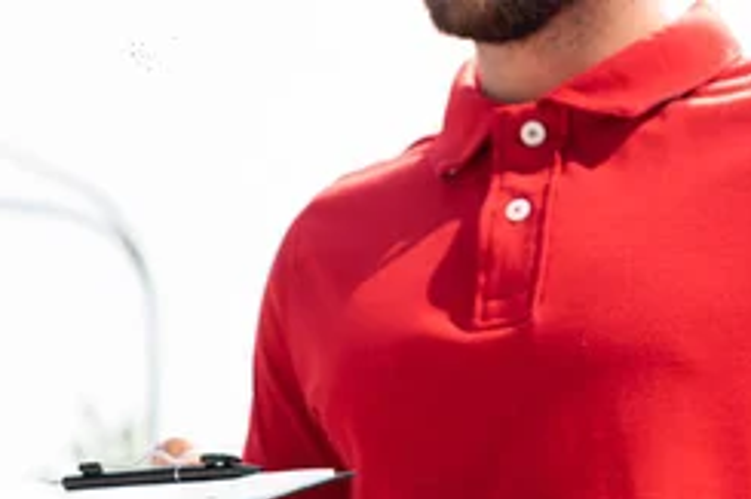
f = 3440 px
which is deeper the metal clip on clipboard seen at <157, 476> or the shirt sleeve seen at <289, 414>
The shirt sleeve.
